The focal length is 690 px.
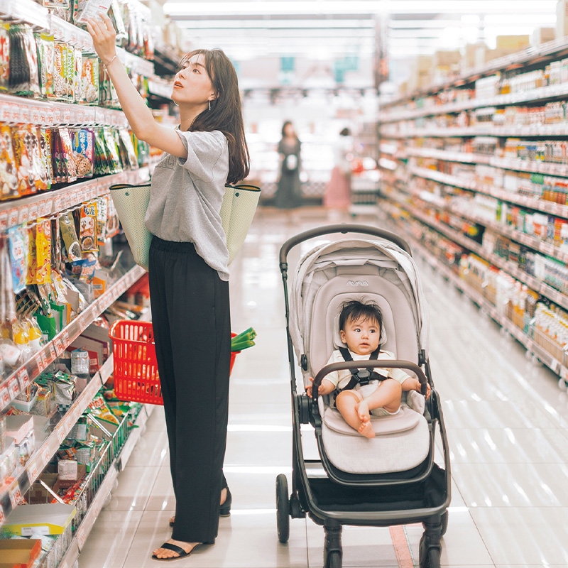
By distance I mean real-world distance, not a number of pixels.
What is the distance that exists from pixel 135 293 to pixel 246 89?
11.4m

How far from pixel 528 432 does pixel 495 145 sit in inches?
132

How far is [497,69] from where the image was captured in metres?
6.20

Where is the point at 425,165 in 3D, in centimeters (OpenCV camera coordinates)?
(201, -168, 975)

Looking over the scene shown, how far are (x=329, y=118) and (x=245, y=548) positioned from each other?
15.0m

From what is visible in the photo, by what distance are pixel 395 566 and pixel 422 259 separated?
747 centimetres

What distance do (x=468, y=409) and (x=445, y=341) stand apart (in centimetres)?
151

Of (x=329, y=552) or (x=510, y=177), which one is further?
(x=510, y=177)

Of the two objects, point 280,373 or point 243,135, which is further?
point 280,373

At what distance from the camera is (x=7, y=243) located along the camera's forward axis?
188cm

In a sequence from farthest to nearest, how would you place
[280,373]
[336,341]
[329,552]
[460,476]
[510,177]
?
[510,177] → [280,373] → [460,476] → [336,341] → [329,552]

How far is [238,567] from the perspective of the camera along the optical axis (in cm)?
254

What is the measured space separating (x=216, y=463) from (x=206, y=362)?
403 millimetres

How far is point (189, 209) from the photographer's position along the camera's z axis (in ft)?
7.67

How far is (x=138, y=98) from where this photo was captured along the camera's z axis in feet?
6.86

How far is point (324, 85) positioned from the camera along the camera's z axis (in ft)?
54.6

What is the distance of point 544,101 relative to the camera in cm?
560

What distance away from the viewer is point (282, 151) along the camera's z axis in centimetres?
1394

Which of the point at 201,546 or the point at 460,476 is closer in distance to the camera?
the point at 201,546

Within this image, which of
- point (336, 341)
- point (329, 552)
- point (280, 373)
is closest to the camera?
point (329, 552)

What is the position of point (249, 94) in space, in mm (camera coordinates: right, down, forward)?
(-764, -4198, 15273)

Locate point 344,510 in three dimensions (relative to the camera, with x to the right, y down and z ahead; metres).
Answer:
(0.20, 0.75, 2.29)

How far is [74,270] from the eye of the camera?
2.85 meters
